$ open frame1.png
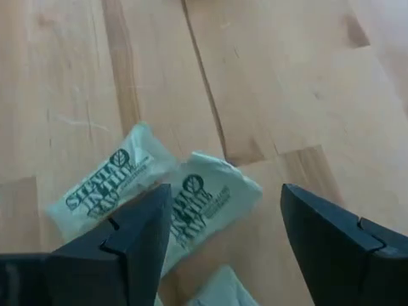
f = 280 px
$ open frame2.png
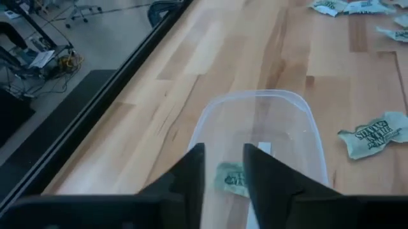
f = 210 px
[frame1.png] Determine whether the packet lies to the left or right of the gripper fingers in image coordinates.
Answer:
Left
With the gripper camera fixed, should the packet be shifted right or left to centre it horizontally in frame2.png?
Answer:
Left
